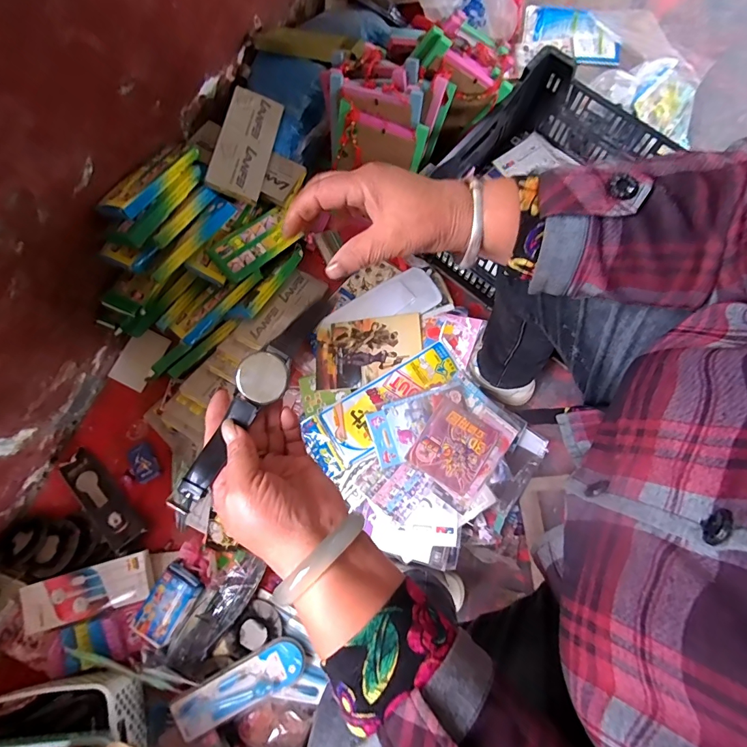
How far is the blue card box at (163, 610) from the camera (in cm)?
64.8
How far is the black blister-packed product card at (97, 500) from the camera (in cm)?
72.3
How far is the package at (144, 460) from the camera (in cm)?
74.9
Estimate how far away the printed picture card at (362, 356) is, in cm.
75.7
